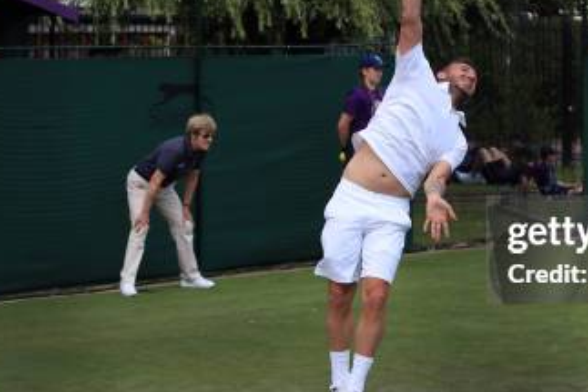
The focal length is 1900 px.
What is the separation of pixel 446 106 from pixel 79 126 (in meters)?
7.06

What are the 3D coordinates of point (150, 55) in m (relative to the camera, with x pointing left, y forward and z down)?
(1.36, 18.07, -1.33)

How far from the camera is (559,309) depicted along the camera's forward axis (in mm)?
15154

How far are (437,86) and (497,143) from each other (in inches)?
463

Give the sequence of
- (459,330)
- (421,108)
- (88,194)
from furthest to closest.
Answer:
1. (88,194)
2. (459,330)
3. (421,108)

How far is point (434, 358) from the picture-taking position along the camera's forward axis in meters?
12.6

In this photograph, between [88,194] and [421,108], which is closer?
[421,108]

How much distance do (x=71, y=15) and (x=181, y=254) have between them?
4.72 m

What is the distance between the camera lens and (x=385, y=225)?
33.0ft

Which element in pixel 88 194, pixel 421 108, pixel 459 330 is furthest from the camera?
pixel 88 194

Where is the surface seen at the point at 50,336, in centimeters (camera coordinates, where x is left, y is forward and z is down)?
(177, 1399, 102)

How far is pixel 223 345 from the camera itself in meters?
13.4

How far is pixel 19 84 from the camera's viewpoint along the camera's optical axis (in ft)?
53.2

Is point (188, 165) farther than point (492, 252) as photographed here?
No

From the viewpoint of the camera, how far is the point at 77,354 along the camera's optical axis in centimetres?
1304

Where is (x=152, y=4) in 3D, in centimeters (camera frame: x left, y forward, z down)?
(176, 2360, -237)

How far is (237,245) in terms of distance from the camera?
18374 mm

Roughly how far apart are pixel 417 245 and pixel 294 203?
2.10 metres

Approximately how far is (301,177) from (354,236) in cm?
880

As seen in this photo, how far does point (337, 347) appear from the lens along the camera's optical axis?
10272 mm

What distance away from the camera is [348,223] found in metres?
10.1

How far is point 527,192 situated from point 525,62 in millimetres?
1523

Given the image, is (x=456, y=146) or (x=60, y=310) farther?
(x=60, y=310)
